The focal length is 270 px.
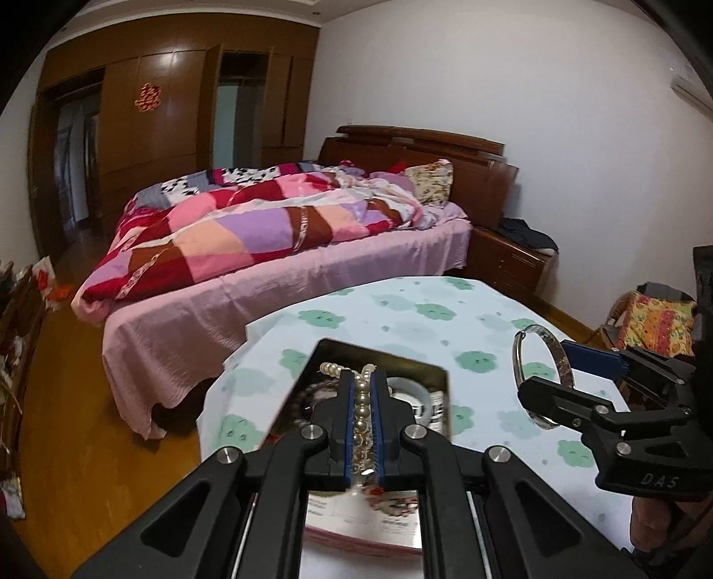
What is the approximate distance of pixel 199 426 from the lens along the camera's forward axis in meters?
0.281

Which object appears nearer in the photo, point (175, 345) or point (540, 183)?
point (175, 345)

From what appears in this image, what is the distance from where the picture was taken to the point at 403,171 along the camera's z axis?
1.836 meters

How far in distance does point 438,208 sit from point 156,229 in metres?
1.551

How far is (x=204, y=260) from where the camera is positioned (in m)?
0.710

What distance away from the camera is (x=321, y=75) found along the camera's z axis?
8.268ft

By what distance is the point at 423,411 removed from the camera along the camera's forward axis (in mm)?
274

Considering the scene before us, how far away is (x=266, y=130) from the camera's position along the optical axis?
2.630m

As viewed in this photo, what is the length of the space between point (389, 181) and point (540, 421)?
1721 millimetres

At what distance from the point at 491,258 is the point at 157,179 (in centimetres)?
320.3

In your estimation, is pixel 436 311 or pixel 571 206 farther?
pixel 571 206

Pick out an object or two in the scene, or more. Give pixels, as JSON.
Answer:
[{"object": "bangle", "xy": [541, 374]}, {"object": "pearl necklace", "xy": [363, 401]}, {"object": "bright cushion", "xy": [655, 321]}]

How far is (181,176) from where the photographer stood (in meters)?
2.282

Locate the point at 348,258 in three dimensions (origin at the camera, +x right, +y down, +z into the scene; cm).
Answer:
(-4.1, -18.4, 102.7)

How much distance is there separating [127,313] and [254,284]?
407 millimetres

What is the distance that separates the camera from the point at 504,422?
0.898ft

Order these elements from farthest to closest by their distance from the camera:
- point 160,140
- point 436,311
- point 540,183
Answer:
point 160,140 → point 540,183 → point 436,311

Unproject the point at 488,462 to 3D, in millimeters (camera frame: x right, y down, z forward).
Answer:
(36, 44, 62)
